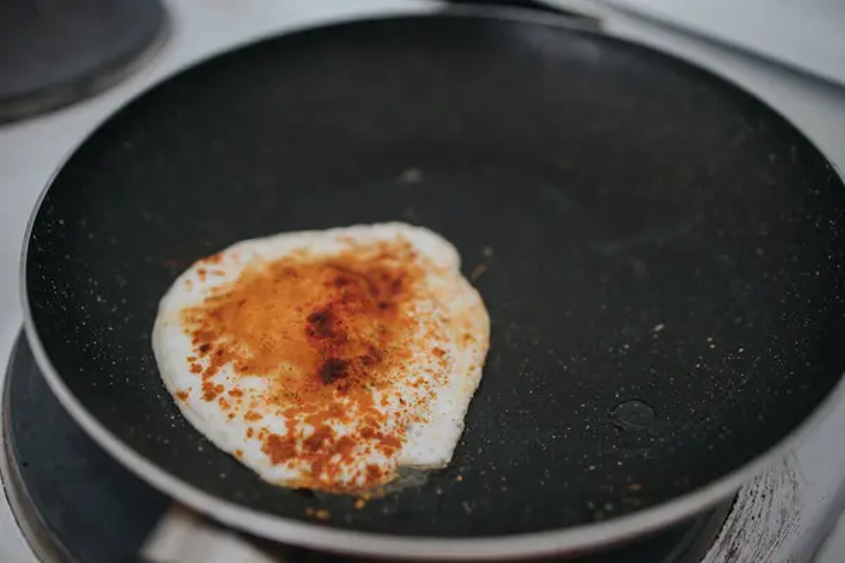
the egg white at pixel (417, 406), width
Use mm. 105 millimetres
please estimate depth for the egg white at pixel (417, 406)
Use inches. 15.7 inches
